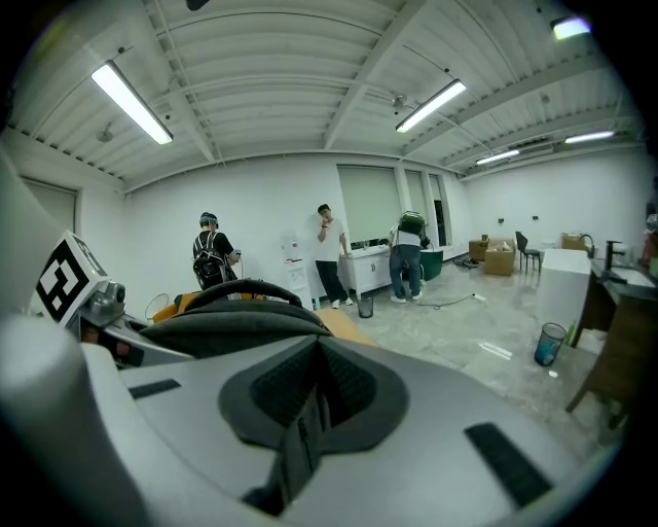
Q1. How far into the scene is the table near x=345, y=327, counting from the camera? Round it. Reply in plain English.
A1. Close to 1.0 m.

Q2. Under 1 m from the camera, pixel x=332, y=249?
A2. no

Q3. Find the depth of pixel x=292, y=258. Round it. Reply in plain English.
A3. 2.2 m, roughly.

